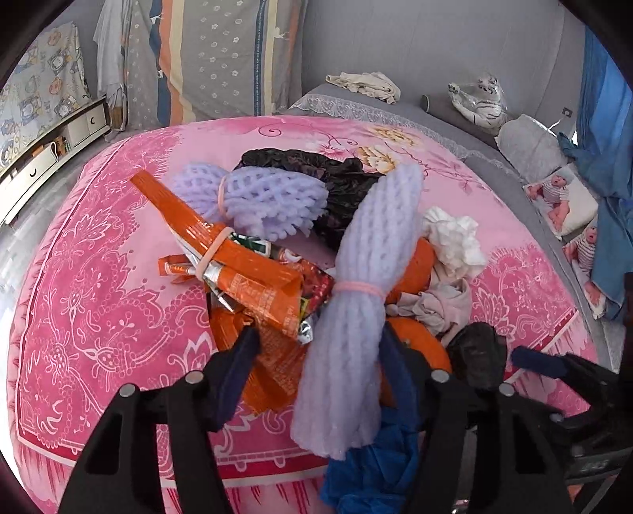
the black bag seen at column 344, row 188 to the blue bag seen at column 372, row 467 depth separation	0.081 meters
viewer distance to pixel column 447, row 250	0.169 meters
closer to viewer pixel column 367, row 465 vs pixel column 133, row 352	Pixel column 367, row 465
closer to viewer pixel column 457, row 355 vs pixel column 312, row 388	Pixel column 312, row 388
